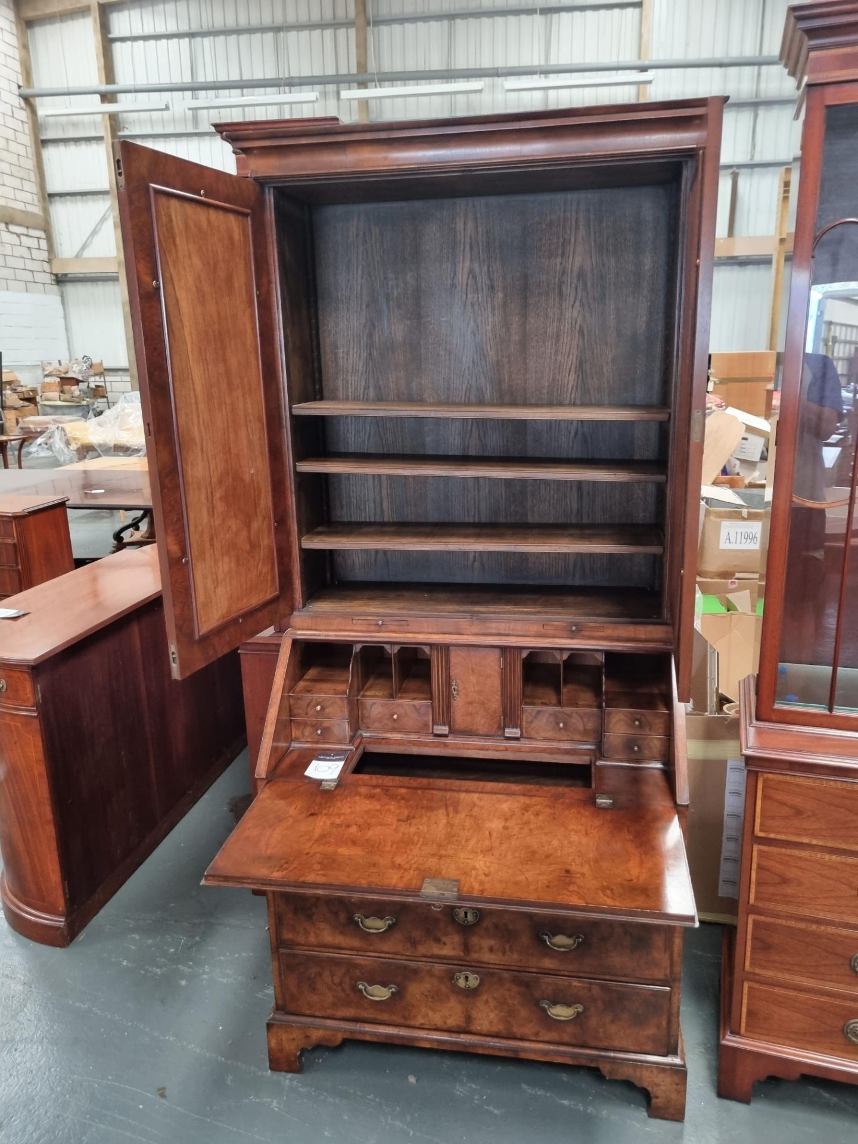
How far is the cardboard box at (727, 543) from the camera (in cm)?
241.2
